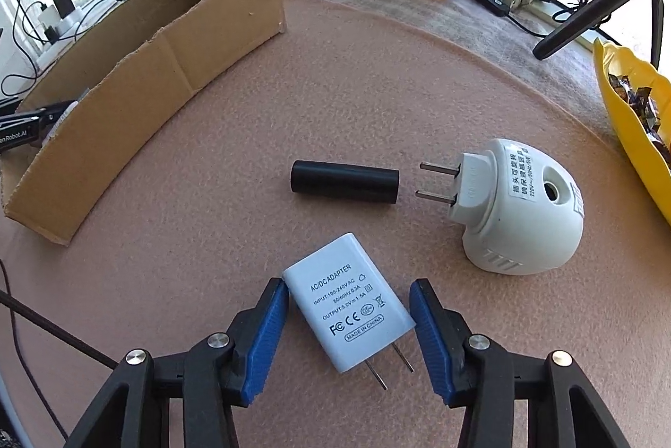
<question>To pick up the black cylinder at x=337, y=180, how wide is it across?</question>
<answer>16 millimetres.</answer>
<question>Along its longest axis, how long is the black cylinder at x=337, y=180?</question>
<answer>52 millimetres.</answer>
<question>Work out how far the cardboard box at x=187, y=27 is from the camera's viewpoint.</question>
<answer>135 millimetres.</answer>
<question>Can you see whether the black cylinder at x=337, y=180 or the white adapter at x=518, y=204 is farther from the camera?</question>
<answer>The black cylinder.</answer>
